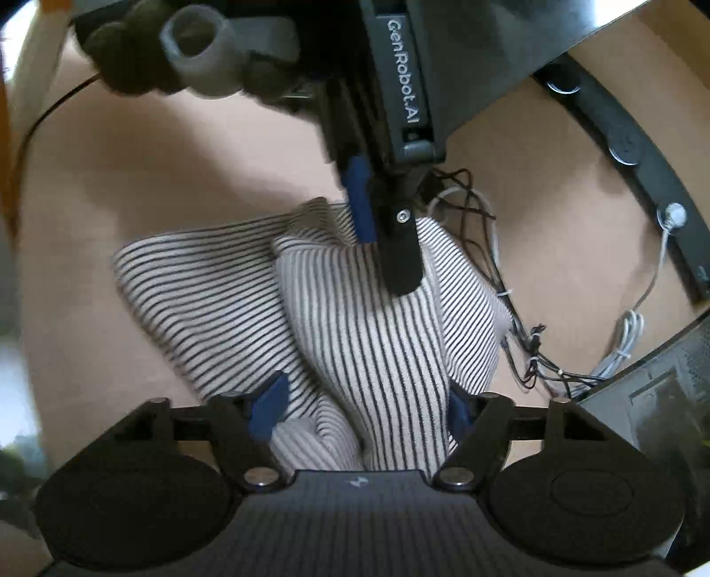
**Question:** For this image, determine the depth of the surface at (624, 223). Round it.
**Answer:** I'd estimate 38 centimetres.

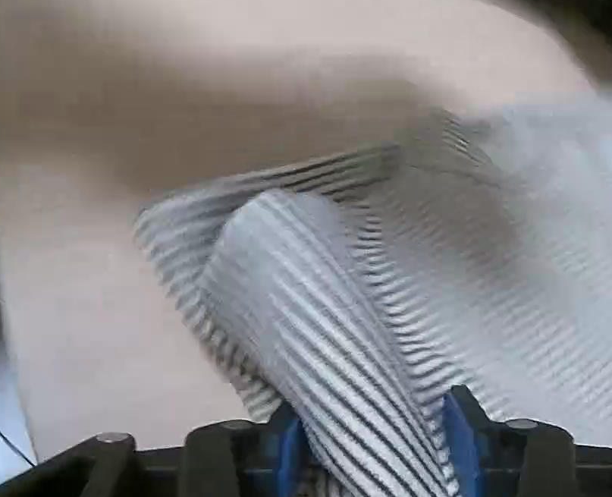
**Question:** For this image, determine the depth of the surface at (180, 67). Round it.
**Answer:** I'd estimate 26 centimetres.

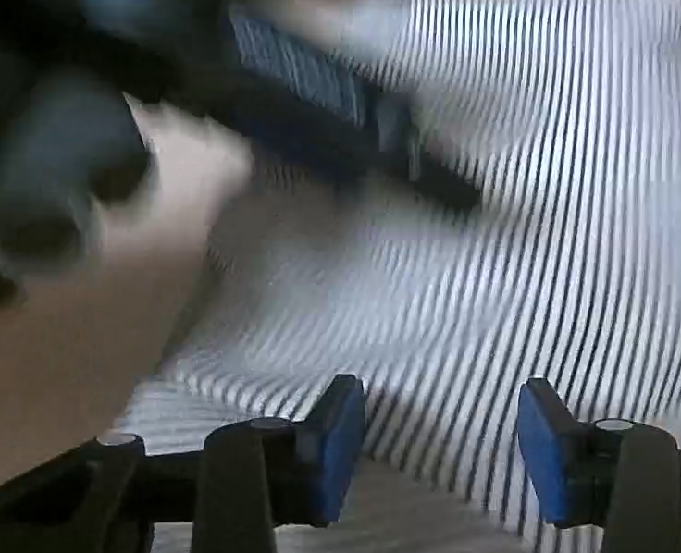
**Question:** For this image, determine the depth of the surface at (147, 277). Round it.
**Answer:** I'd estimate 28 centimetres.

